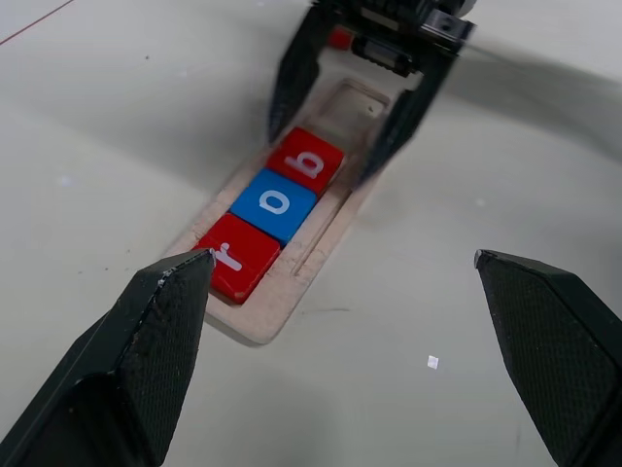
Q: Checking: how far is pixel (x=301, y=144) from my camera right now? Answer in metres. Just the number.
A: 0.200
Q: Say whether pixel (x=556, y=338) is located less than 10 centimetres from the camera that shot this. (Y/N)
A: Y
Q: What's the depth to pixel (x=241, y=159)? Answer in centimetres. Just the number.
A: 20.0
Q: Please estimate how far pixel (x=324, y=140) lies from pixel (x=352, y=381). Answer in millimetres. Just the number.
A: 126
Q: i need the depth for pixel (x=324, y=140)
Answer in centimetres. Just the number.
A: 21.1
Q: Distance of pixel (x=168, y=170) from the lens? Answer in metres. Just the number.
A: 0.189
